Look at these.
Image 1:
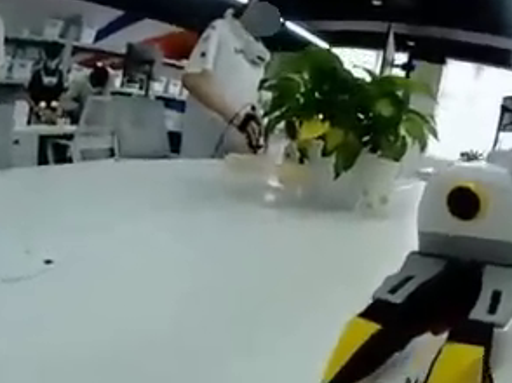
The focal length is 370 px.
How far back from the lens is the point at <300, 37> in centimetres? 588
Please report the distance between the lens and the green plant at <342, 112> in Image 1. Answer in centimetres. 65
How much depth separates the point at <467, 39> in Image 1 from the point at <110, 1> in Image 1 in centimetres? 84
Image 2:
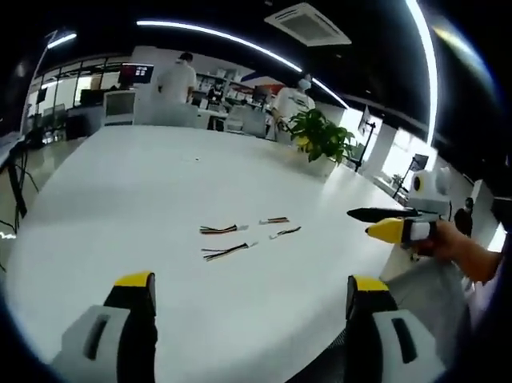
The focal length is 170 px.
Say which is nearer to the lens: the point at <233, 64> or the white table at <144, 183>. white table at <144, 183>
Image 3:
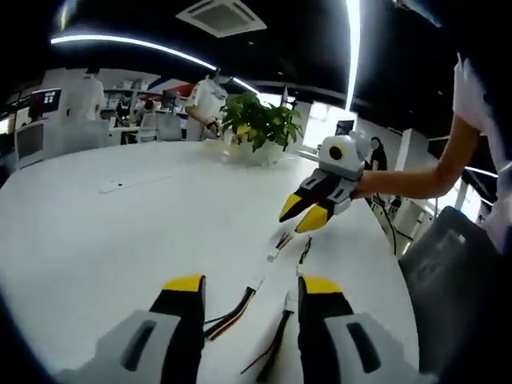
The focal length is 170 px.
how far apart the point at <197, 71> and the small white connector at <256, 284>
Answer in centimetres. 627
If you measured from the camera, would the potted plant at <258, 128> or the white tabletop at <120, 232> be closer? white tabletop
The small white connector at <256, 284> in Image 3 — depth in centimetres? 16
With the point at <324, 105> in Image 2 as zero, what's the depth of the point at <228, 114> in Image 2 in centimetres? -271
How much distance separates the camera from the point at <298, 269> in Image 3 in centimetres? 19
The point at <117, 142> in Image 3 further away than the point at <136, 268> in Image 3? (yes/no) yes
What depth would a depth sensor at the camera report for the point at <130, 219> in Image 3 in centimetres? 20
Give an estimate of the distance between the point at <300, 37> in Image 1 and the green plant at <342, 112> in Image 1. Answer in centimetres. 581
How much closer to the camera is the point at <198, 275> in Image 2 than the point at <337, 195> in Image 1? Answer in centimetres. 49
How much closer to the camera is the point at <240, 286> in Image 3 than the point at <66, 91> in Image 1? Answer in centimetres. 352
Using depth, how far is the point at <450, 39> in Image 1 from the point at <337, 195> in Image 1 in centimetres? 526
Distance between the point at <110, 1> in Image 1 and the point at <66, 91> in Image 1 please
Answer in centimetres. 246
